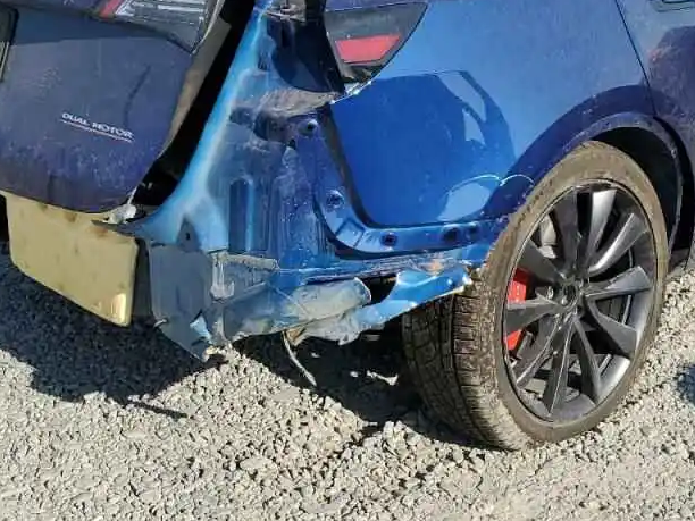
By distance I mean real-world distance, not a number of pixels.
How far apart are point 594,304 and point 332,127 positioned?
1037 mm

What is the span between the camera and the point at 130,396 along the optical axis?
3.32 metres

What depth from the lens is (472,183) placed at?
2.53 metres

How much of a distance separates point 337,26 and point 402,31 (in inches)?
6.2

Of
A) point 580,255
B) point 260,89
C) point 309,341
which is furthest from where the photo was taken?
point 309,341

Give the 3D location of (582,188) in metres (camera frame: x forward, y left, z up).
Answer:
(2.83, -0.58, 0.18)

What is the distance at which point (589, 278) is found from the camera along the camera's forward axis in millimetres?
2988

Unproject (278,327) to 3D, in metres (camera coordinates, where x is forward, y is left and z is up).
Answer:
(2.50, 0.15, -0.14)

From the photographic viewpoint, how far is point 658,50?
2.91 meters

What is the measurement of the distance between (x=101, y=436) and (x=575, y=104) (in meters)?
1.53

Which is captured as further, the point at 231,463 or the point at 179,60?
the point at 231,463

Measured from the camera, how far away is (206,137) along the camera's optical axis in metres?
2.39

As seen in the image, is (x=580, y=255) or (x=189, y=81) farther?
(x=580, y=255)

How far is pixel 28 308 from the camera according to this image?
149 inches

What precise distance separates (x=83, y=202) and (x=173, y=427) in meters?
0.86

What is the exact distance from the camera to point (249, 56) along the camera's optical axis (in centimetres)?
234

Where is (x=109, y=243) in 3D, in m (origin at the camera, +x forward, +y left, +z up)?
(2.61, 0.54, 0.04)

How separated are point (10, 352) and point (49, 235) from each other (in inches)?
34.9

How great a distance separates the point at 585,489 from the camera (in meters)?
2.91

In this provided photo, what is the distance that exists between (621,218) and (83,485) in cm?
154

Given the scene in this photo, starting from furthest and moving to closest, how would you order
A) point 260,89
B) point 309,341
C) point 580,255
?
point 309,341 > point 580,255 > point 260,89

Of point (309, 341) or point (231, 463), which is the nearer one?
point (231, 463)

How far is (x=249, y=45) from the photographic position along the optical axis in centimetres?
233
